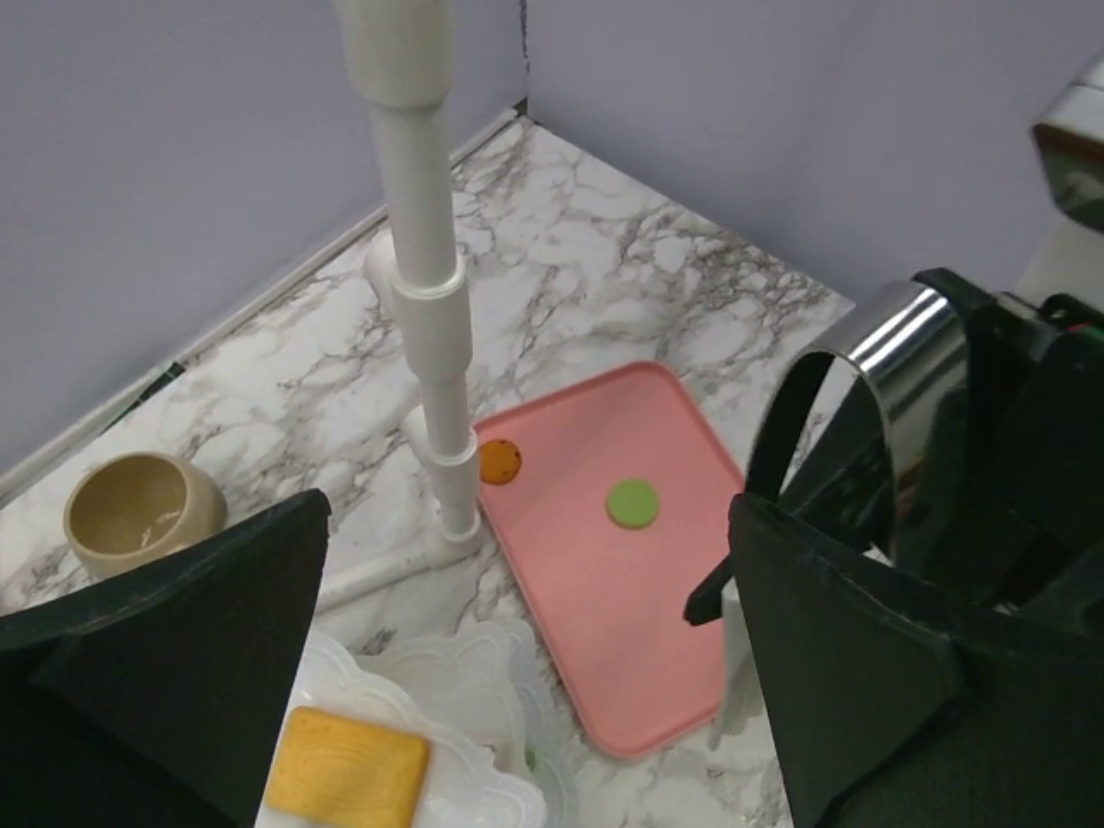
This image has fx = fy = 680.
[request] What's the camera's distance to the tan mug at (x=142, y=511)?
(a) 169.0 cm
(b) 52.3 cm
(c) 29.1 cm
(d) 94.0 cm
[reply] (b)
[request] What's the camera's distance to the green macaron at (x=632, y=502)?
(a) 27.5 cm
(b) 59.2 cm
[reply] (b)
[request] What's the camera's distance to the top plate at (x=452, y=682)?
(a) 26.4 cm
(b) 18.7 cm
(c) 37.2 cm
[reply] (c)
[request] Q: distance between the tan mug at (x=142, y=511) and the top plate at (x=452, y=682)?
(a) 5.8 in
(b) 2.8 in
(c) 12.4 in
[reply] (c)
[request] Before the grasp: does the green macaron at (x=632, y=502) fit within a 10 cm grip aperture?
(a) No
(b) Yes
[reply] (b)
